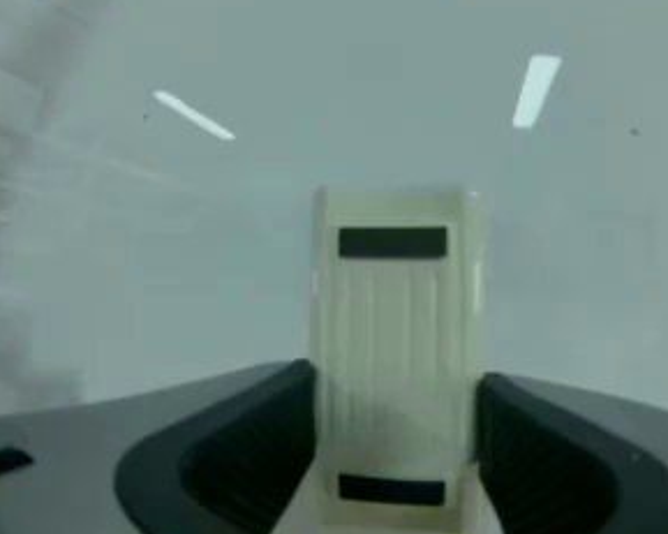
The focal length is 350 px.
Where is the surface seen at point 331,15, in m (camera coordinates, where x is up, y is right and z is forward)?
(0.141, -0.006, 0.167)

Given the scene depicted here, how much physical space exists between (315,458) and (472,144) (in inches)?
5.70

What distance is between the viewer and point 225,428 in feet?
0.27

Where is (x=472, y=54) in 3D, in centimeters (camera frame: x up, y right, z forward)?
(10.6, 6.8, 14.4)

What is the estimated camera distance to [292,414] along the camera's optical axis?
11.4 cm

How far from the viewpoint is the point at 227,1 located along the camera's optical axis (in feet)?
0.61

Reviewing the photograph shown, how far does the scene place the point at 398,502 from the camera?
11.7cm

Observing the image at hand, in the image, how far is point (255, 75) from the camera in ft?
0.59

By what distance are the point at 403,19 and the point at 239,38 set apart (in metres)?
0.10

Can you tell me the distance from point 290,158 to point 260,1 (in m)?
0.11

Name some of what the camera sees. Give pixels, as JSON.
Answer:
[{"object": "eraser", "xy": [401, 354]}]

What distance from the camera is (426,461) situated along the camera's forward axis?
0.366 ft

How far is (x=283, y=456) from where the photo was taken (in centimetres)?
11.2

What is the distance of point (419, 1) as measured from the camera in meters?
0.15
